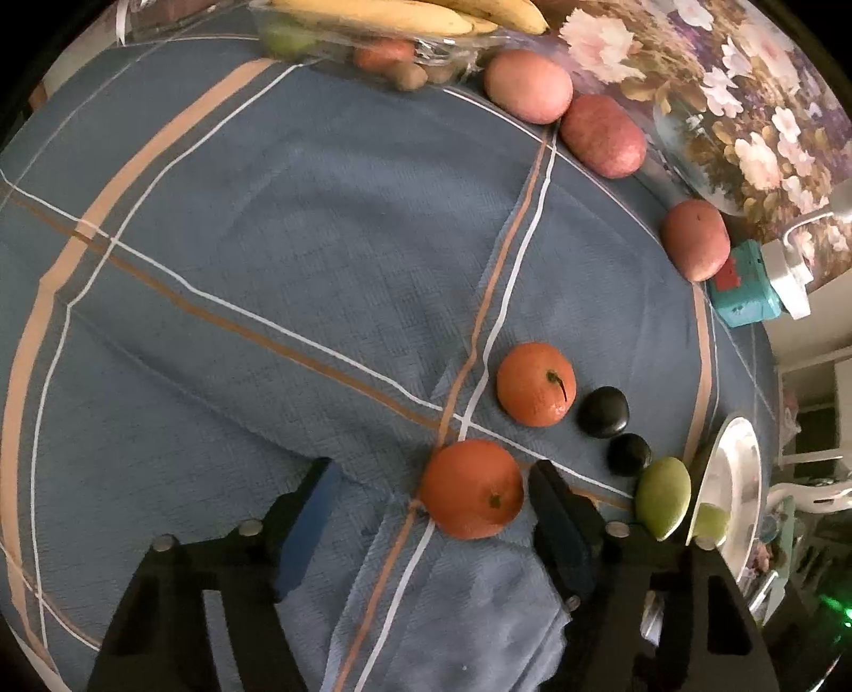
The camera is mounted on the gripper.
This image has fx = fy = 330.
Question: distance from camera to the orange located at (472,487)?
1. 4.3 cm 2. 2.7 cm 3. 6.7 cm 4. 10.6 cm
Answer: 4

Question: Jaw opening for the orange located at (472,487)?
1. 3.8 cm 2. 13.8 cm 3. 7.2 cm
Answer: 1

